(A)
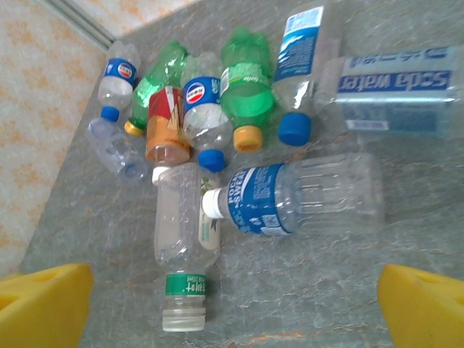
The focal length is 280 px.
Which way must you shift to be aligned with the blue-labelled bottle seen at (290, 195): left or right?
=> right
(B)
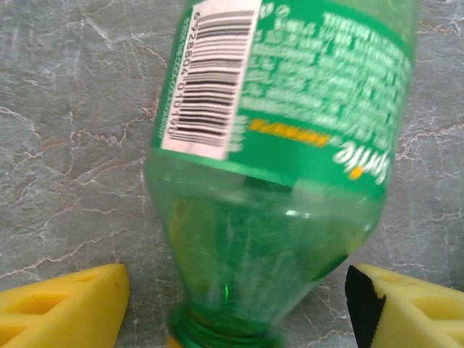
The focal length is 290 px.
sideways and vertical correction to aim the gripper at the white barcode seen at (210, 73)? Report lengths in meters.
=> left by 0.005 and up by 0.064
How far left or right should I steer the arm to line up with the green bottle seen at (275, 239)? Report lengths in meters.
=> right by 0.009
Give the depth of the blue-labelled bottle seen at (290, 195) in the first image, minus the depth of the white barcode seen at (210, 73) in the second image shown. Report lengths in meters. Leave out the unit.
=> 0.153
